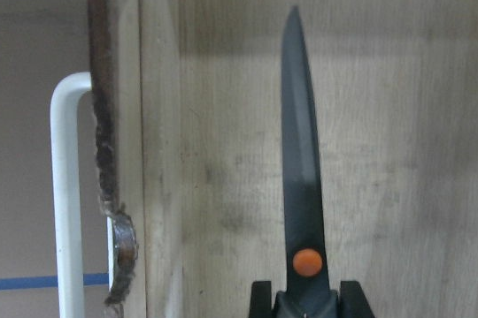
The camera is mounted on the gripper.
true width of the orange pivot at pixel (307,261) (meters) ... 0.010
